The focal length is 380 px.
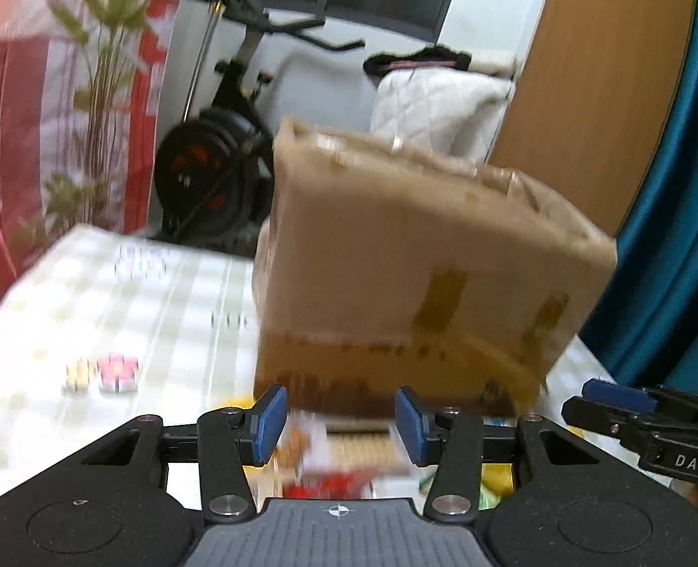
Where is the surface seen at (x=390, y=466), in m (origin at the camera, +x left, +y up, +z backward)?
(-0.035, -0.152, -0.288)

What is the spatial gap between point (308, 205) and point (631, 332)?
74.4cm

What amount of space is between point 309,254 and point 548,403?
1.255 feet

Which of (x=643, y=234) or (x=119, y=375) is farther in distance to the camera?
(x=643, y=234)

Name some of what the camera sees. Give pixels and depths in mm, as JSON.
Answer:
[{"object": "brown cardboard box", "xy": [413, 276], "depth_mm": 258}, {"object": "white quilted cover", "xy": [439, 109], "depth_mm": 786}, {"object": "exercise bike", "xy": [226, 165], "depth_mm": 1175}, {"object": "table", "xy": [95, 316], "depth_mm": 341}, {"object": "green plant", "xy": [105, 89], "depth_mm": 702}]

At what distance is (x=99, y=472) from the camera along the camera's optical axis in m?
0.06

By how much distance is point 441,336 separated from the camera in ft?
0.96

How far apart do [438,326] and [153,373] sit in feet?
0.84

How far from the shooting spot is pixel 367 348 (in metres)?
0.29

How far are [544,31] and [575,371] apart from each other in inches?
24.46

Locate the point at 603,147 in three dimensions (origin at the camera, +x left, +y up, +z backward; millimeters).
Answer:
(-497, 275, -586)

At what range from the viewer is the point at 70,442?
220 mm

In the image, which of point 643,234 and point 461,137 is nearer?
point 643,234

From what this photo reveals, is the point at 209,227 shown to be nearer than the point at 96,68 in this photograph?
No

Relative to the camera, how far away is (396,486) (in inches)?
11.17

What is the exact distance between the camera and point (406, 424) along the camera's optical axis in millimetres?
114

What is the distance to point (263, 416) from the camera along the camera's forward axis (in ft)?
0.34

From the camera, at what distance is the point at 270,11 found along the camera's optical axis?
126.5 cm
